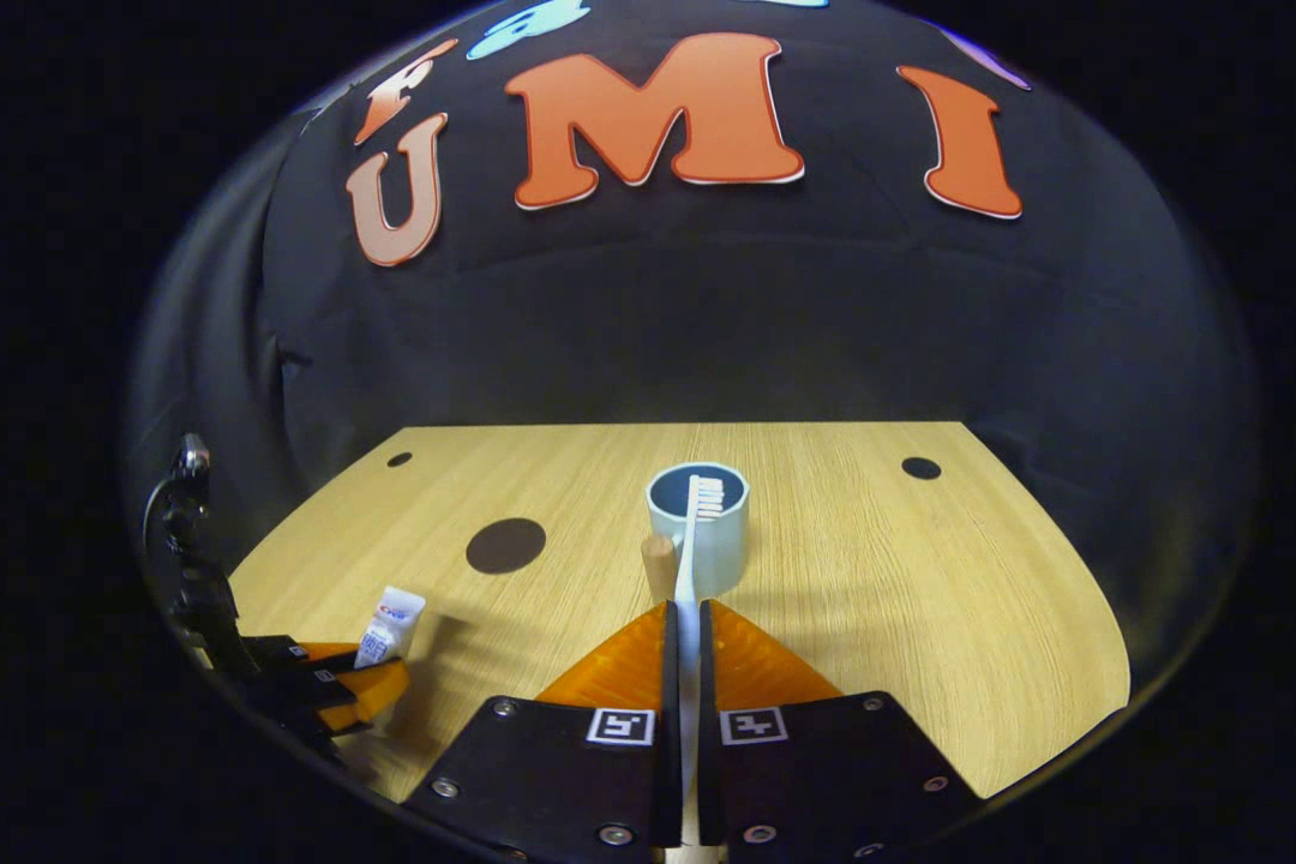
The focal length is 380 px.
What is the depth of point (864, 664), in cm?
20.0
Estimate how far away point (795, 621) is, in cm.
24.7
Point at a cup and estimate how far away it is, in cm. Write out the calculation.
Pixel: (724, 532)
Endpoints: (653, 530), (745, 530)
Apparent size = 745 - 653 = 92 px
True size ≈ 6.3 cm
Distance = focal length × true size / apparent size = 380 × 6.3 / 92 = 26.0 cm
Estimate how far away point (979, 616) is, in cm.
20.5
